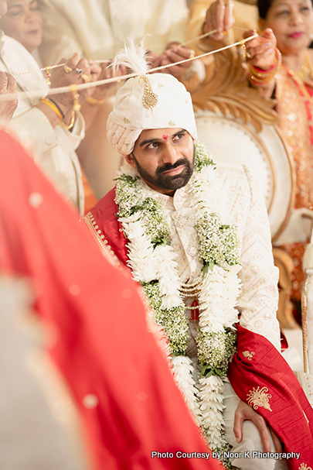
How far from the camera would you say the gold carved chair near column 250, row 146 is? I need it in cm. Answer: about 193 centimeters
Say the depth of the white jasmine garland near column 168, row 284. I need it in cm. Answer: about 142 centimeters
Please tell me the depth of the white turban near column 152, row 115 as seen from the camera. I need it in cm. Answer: about 141 centimeters
